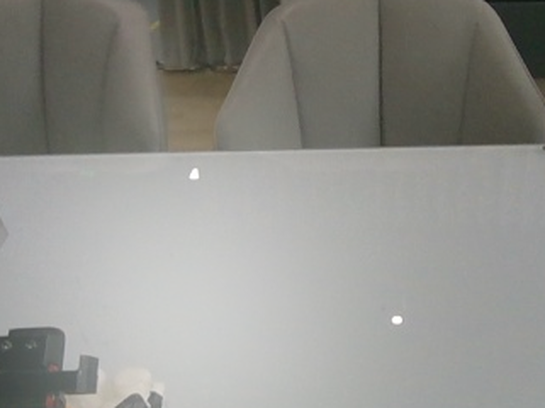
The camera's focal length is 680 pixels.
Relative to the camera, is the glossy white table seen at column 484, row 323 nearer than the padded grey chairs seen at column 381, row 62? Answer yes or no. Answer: yes
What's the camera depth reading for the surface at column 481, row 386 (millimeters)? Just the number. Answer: 462
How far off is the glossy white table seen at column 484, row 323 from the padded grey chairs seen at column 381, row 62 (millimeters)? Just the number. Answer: 546
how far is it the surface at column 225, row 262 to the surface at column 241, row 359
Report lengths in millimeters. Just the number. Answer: 147
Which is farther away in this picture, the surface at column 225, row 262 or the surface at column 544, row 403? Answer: surface at column 225, row 262
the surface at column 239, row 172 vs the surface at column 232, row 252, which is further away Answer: surface at column 239, row 172
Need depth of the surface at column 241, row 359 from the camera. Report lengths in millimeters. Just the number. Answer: 512
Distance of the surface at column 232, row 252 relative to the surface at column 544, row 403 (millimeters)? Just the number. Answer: 326
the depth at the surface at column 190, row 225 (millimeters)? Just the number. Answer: 715
